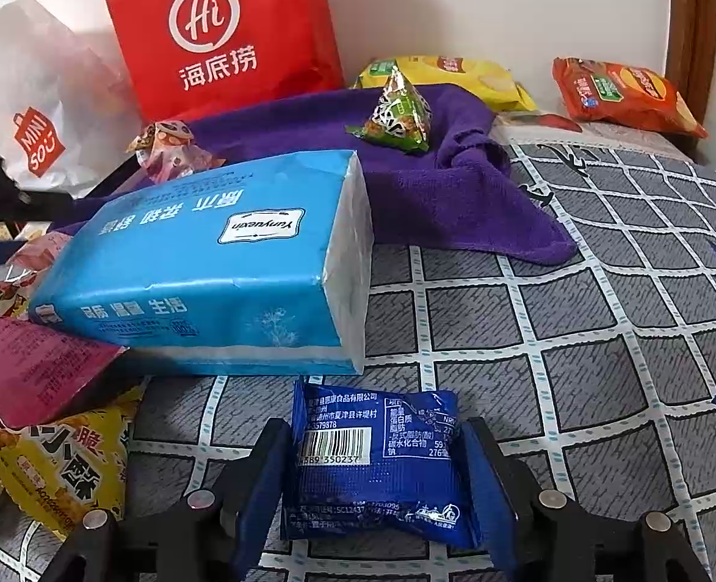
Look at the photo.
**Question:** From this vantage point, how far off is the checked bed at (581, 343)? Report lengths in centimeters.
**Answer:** 12.9 centimeters

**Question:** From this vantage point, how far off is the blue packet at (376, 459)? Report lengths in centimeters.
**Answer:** 10.0 centimeters

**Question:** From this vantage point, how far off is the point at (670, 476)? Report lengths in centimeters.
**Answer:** 8.1 centimeters

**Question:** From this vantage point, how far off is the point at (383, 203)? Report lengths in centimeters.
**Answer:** 17.9 centimeters

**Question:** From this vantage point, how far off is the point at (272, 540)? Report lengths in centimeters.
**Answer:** 9.8 centimeters

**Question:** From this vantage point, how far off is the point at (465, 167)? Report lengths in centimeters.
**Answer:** 16.8 centimeters

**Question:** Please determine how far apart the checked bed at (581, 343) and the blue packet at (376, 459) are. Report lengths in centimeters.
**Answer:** 9.2 centimeters

